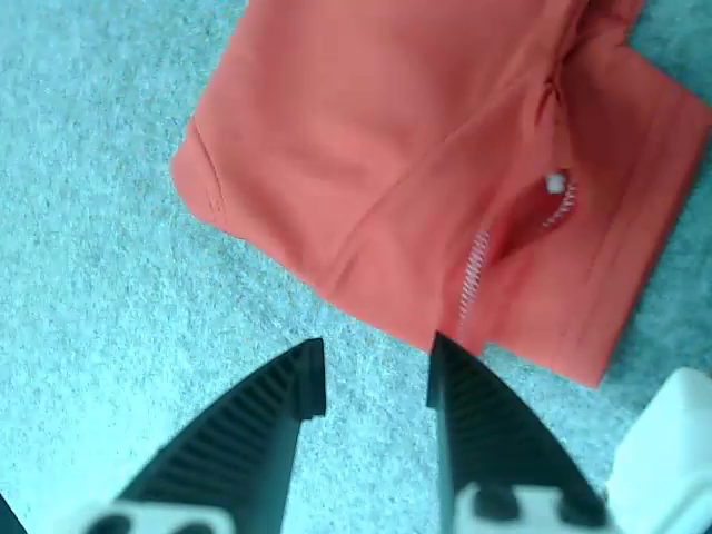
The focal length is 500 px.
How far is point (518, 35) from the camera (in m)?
0.189
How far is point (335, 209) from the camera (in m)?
0.220
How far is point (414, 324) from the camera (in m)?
0.209
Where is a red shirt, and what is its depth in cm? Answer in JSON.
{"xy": [423, 146], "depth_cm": 20.1}
